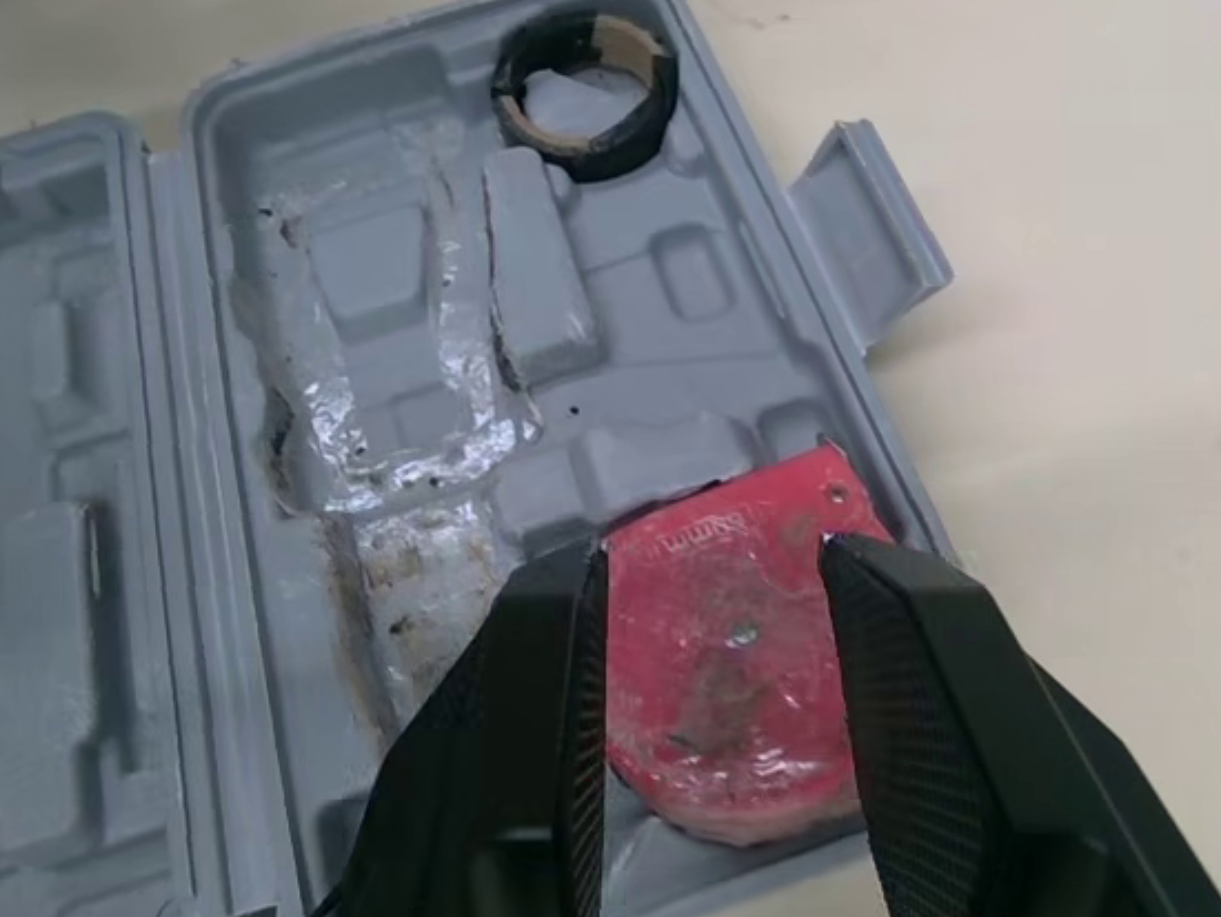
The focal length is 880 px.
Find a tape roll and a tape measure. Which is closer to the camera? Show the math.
Tape roll: pixel (584, 158), depth ≈ 19.4 cm
Tape measure: pixel (738, 638), depth ≈ 14.5 cm
Compare the depths: 14.5 < 19.4
Answer: tape measure
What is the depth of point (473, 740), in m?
0.065
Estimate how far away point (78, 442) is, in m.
0.180
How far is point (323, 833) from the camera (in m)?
0.143
